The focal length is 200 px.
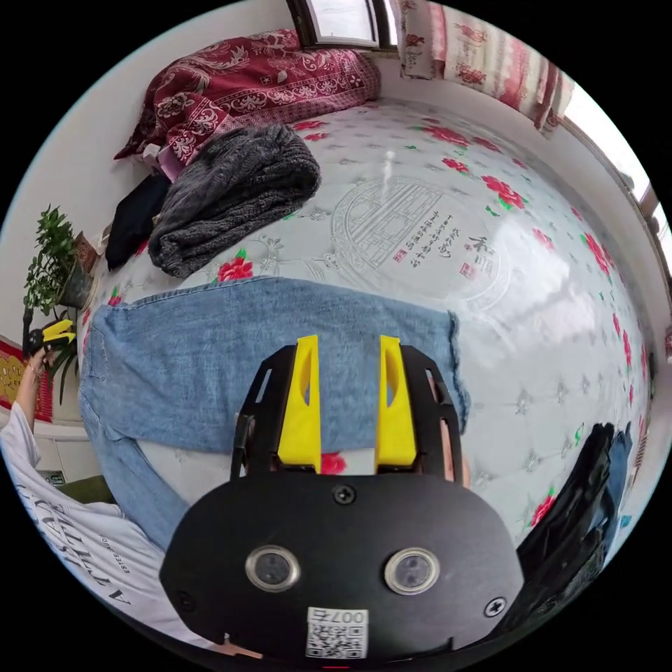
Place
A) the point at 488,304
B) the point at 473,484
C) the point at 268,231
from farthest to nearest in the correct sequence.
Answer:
the point at 268,231 > the point at 488,304 > the point at 473,484

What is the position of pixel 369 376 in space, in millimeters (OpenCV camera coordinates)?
(45, 47, 276)

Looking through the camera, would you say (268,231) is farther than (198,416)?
Yes

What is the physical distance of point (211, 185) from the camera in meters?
0.258

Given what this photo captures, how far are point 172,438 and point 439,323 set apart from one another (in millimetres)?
500

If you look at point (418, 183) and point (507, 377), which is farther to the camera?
point (418, 183)

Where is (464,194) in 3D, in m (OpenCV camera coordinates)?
(0.337, -0.395, 0.367)

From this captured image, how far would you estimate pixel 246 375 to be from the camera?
0.920 ft

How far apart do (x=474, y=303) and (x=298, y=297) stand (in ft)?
0.987

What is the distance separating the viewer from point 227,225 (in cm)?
33.2

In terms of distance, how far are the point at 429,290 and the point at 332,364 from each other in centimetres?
20.3

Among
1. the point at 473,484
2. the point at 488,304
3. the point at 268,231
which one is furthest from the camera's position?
the point at 268,231

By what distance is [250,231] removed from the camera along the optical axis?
36.9 centimetres

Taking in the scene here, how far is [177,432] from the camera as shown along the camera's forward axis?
263 mm

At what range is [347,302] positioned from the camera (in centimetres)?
29.4

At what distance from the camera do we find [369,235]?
0.344 meters

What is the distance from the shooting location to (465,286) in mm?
300

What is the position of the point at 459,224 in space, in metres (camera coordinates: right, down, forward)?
(0.269, -0.262, 0.338)

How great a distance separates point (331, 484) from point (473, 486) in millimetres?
326

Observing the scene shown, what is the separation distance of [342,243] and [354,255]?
0.119 ft

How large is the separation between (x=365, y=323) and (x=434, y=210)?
0.331 meters

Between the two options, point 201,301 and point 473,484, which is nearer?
point 473,484

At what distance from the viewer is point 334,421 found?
0.264 meters
